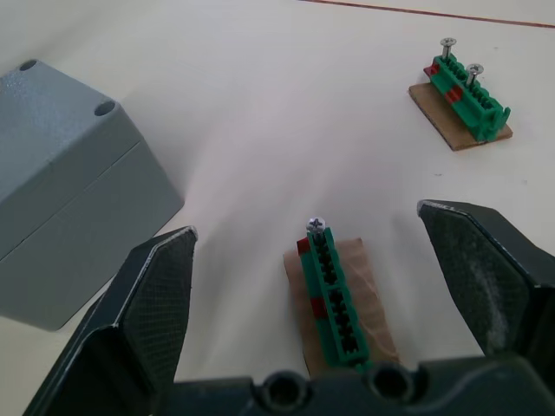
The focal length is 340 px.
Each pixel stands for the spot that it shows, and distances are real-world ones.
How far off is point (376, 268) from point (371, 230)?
0.016 meters

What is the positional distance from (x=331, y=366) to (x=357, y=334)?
0.014 meters

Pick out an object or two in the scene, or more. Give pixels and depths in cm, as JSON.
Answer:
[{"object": "screw", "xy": [316, 225], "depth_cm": 11.5}]

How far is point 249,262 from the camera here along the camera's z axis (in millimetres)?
128

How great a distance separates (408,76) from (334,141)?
6.3 cm

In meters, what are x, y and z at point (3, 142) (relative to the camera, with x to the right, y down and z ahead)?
(-0.087, -0.020, 0.106)

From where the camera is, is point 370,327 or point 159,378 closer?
point 159,378

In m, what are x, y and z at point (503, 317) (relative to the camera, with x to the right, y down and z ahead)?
(0.044, 0.022, 0.065)

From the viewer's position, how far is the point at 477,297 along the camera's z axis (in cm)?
7.4

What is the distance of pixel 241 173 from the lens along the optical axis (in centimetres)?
15.3

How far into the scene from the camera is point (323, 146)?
0.157 metres

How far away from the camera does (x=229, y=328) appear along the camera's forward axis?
0.115 meters

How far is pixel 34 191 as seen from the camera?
9.6cm

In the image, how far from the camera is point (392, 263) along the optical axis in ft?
0.397

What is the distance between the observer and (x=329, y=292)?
0.342ft

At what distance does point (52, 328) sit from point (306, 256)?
0.319ft

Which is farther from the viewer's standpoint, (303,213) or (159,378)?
(303,213)

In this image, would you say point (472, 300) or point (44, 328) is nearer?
point (472, 300)
